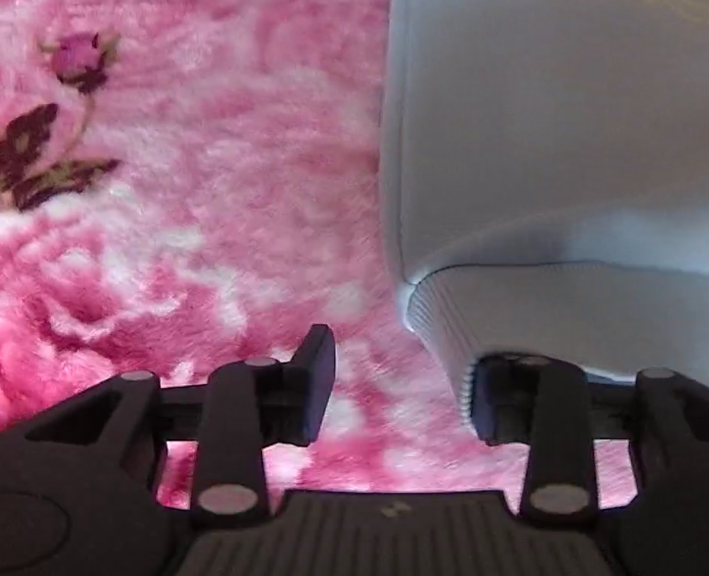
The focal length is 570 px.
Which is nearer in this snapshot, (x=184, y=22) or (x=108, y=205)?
(x=108, y=205)

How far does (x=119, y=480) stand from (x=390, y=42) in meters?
0.25

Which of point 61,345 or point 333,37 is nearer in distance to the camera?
point 61,345

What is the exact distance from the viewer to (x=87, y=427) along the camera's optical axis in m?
0.09

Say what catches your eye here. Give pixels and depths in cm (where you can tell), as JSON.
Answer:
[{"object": "pink floral blanket", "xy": [140, 141], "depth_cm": 22.4}, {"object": "light blue sweatshirt", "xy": [618, 141]}]

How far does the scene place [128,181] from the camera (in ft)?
0.71

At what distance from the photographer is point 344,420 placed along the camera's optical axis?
7.50 inches

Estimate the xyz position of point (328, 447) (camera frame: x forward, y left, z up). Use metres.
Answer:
(0.187, 0.009, -0.055)

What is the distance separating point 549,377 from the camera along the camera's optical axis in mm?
94

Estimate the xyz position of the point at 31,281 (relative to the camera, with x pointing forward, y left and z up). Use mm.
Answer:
(192, 124, -2)

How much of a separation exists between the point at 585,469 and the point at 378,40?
0.811 feet

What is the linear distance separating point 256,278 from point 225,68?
11.0 cm

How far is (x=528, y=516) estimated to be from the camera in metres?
0.06

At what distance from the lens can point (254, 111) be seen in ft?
0.78

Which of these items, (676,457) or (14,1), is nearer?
(676,457)

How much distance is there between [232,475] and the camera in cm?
7.2

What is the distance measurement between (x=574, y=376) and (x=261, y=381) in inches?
2.21

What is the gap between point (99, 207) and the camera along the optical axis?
0.21 m
